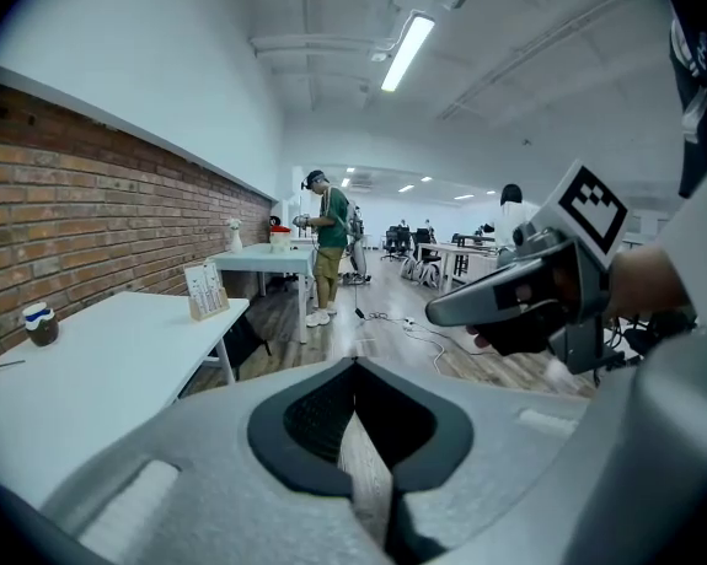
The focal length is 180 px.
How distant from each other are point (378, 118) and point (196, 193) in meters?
3.21

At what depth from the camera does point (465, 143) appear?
2806mm

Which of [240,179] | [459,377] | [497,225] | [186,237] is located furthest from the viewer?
[497,225]

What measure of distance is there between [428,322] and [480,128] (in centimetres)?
417.1

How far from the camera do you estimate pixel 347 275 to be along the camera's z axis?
3.43 metres

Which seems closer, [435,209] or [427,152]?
[427,152]

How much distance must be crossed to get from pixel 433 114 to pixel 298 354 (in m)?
4.46

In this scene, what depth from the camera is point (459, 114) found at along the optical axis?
2.59 metres

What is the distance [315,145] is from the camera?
265.0 cm

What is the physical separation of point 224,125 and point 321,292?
5.698ft

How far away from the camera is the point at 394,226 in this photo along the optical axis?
4.92 meters

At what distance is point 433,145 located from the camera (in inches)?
111.03

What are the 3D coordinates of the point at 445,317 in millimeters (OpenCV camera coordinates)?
(72, 29, 137)

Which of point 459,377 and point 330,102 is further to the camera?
point 330,102

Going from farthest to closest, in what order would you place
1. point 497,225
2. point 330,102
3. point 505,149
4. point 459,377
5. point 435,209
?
point 435,209
point 505,149
point 330,102
point 497,225
point 459,377

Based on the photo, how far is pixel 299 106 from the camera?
7.466 feet

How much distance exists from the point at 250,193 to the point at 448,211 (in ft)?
15.38

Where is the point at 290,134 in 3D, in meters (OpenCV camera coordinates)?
(-1.090, -2.506, 2.529)

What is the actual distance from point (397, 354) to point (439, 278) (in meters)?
2.30

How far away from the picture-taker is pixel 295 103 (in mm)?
2197

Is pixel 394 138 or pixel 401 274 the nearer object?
pixel 394 138

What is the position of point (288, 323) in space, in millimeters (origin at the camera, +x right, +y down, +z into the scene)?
(-684, 439, 1897)

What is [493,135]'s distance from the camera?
2745 millimetres
